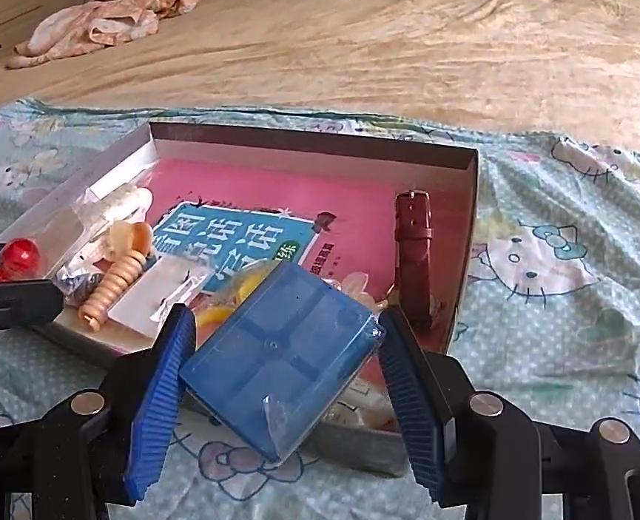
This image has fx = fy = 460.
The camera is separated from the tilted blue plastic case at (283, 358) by 10.2 cm.
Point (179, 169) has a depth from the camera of 39.2 cm.
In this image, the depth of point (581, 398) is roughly 18.7 cm.
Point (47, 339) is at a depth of 24.4 cm.
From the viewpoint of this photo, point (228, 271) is 28.3 cm away.
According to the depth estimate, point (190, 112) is 47.8 cm from the camera.
